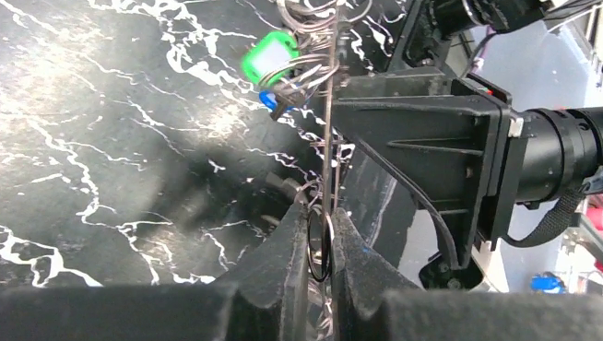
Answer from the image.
What distance separates point (577, 194) from the camera?
A: 38.0 cm
B: 22.8 cm
Answer: B
Please report the distance between the lens and point (80, 109).
A: 31.1 cm
B: 66.5 cm
C: 14.6 cm
Answer: A
Give me the depth of point (596, 234).
A: 34.8 cm
B: 74.8 cm
Answer: B
Point (215, 218) or point (502, 98): which one is farther away from the camera?
A: point (502, 98)
B: point (215, 218)
Answer: B
